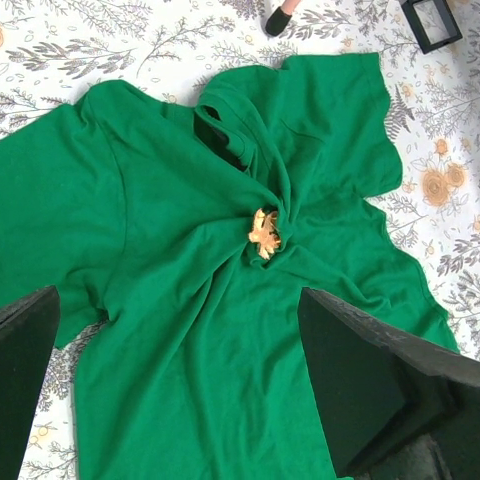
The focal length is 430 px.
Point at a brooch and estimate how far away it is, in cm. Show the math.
Pixel: (264, 237)
Edge pixels: (264, 213), (264, 258)
Apparent size = 258 - 213 = 45 px
True size ≈ 4.0 cm
Depth = focal length · true size / apparent size = 430 · 4.0 / 45 = 38.2 cm
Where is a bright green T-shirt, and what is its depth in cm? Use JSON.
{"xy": [102, 207], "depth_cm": 35.9}
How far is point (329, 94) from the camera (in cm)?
45.7
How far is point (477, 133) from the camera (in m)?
0.55
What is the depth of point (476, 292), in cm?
50.7
